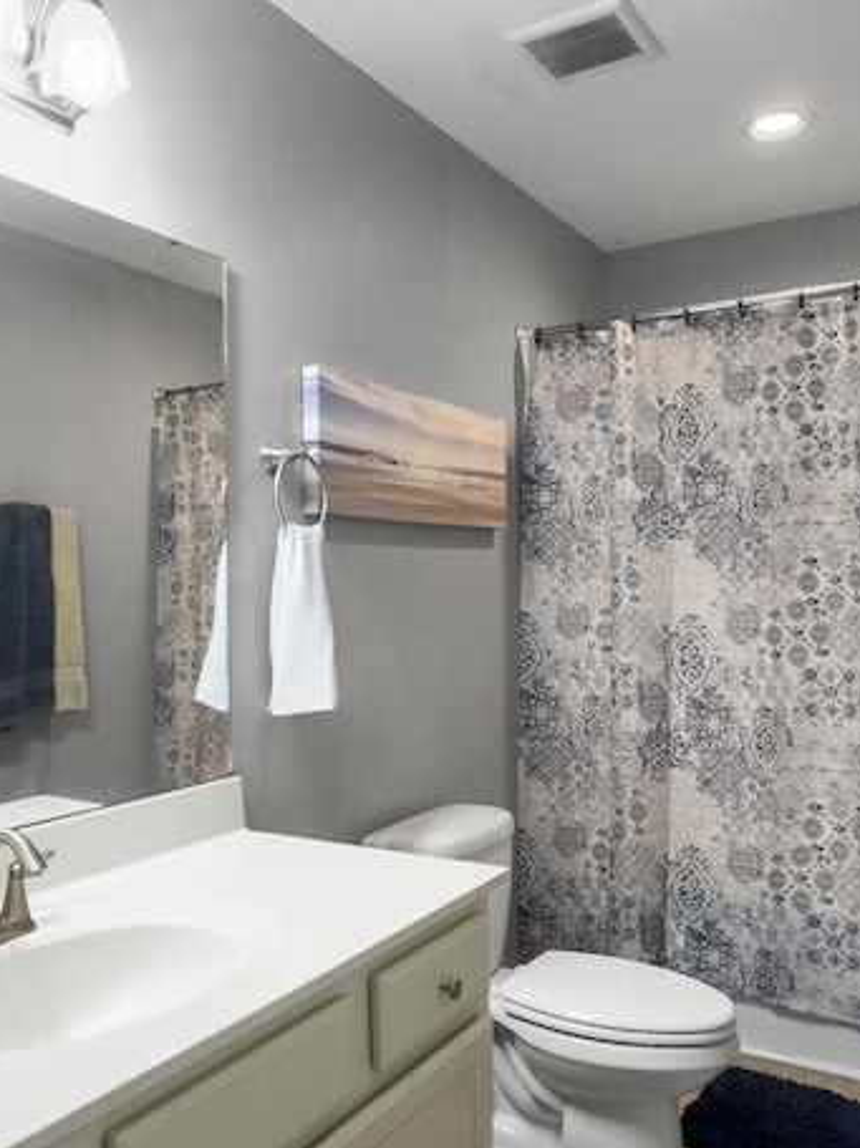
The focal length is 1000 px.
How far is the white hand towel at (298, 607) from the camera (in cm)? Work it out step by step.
Opposite edges: (303, 524), (302, 715)
Actual span ≈ 35.9 cm
Span in pixels = sqrt((303 - 302)^2 + (715 - 524)^2) = 191 px
Depth = focal length * actual span / span in pixels = 1000 * 35.9 / 191 = 188.0 cm
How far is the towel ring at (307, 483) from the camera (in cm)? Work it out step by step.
Opposite edges: (304, 449), (304, 519)
Actual span ≈ 13.6 cm
Span in pixels = 519 - 449 = 70 px
Depth = focal length * actual span / span in pixels = 1000 * 13.6 / 70 = 194.3 cm
